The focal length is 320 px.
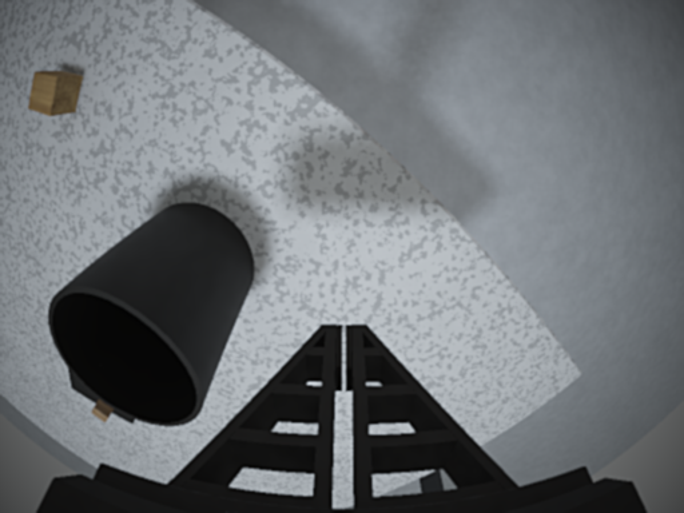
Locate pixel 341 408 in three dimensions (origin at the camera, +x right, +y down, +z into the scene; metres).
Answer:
(-0.001, 0.143, 0.280)

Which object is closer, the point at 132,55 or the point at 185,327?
the point at 185,327

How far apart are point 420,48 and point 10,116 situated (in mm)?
890

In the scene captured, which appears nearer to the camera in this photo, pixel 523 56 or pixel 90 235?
pixel 90 235

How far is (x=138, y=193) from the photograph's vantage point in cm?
18.6

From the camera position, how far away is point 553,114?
0.794m

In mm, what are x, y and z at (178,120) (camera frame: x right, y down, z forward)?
(-100, -83, 167)

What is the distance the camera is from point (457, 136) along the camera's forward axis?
2.765 feet

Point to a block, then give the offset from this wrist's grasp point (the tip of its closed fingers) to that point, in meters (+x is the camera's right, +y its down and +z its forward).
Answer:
(55, 92), offset (-0.183, -0.131, 0.021)

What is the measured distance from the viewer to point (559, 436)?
1.660 metres

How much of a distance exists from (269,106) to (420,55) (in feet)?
2.568

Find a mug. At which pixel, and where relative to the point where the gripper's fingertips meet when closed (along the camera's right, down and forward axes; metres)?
(171, 293), offset (-0.071, -0.012, 0.014)

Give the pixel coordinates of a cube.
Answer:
(102,410)

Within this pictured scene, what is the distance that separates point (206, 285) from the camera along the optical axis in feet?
0.464

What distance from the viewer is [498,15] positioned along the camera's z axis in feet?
2.190

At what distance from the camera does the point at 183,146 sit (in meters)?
0.174

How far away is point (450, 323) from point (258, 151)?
18.5cm

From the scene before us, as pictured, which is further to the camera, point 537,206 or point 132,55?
point 537,206

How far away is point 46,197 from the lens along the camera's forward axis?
18.2cm

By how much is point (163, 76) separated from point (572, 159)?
115.7 cm
